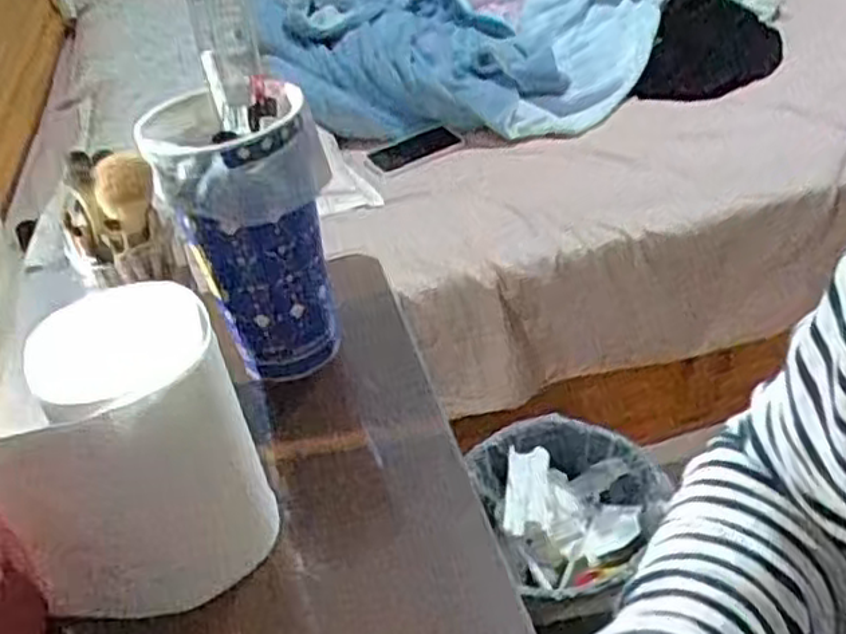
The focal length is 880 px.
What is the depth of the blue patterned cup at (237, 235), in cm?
51.6
